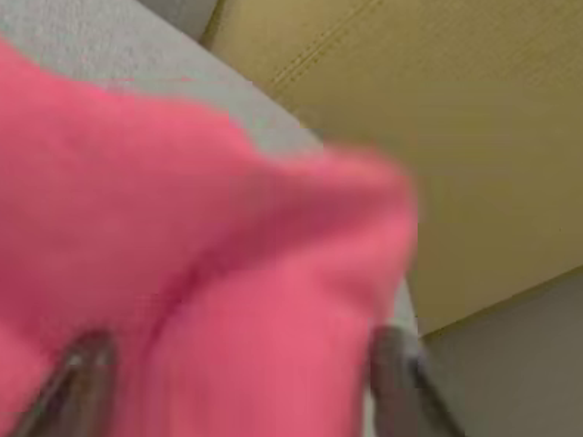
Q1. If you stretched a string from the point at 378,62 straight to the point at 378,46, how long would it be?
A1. ~0.009 meters

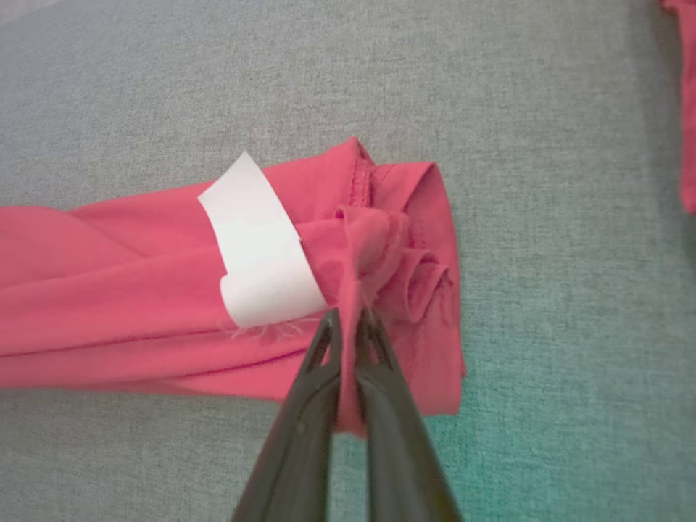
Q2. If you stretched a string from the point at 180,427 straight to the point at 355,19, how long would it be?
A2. ~0.205 meters

